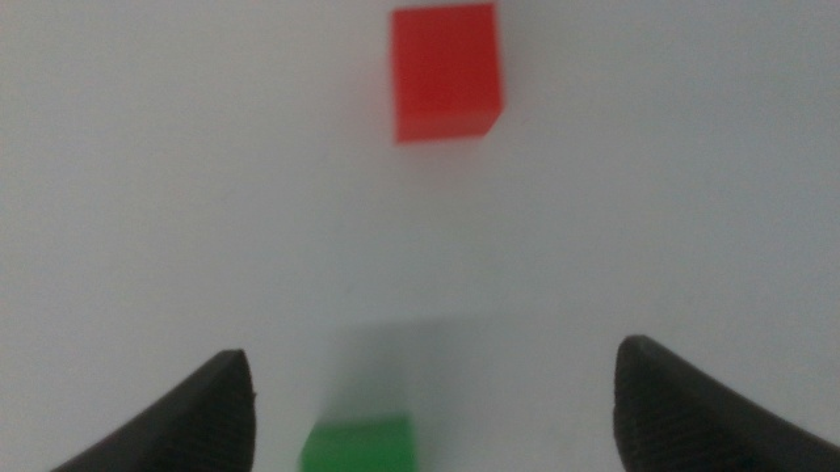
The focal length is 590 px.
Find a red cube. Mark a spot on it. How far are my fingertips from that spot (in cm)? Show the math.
Where the fingertips would meet: at (445, 381), depth ≈ 11.9 cm
Red cube: at (446, 68), depth ≈ 27.1 cm
Forward = object depth − fingertip depth = 27.1 − 11.9 = 15.2 cm
Right of the fingertips ≈ 0.6 cm
Down from the fingertips ≈ -10.6 cm
Distance = √(forward² + right² + down²) = √(15.2² + 0.6² + (-10.6)²) = 18.5 cm
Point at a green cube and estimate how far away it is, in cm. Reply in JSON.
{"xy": [357, 443], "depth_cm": 27.7}
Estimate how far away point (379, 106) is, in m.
0.327
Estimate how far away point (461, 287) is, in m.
0.319
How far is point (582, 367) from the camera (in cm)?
31.8
